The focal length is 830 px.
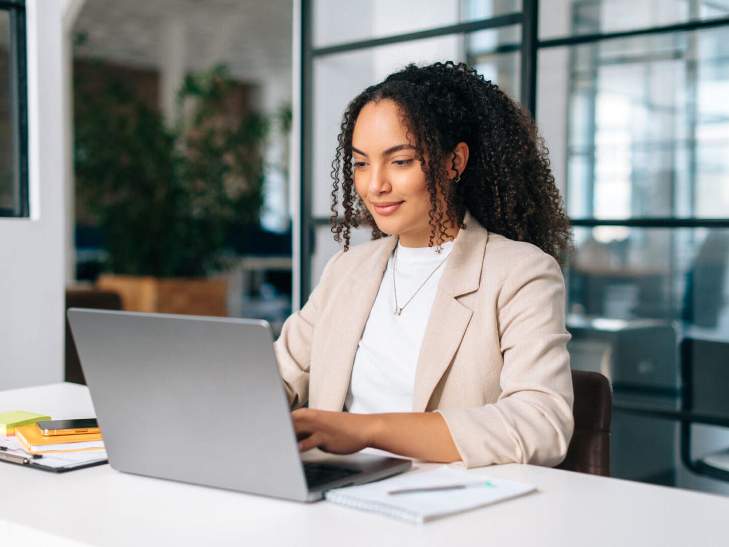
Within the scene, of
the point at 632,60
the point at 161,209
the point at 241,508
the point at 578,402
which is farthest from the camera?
the point at 161,209

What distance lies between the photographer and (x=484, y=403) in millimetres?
1495

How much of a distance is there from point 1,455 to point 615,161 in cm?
234

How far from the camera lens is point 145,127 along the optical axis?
656 centimetres

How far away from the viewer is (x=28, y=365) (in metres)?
2.99

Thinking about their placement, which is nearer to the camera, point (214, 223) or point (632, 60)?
point (632, 60)

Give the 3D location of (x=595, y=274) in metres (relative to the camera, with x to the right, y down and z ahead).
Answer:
(0.85, 0.00, 3.07)

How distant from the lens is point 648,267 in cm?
289

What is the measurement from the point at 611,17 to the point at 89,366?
2386mm

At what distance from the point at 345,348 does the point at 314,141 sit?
2.12m

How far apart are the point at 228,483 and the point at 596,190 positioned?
2.22 metres

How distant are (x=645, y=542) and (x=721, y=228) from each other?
1.99m

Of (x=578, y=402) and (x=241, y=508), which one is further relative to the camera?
(x=578, y=402)

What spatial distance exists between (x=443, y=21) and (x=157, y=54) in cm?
857

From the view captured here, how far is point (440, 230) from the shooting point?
1.65 metres

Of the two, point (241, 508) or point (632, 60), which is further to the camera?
point (632, 60)

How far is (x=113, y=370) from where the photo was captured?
44.4 inches

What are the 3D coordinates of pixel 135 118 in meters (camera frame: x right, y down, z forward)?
(-1.87, -1.27, 6.78)

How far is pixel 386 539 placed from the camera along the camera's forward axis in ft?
2.96

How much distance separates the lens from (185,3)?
26.6 ft

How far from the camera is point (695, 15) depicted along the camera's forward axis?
2.69 metres

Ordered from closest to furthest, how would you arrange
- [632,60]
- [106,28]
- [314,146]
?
1. [632,60]
2. [314,146]
3. [106,28]

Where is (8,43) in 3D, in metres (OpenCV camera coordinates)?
(-1.26, -0.81, 2.93)
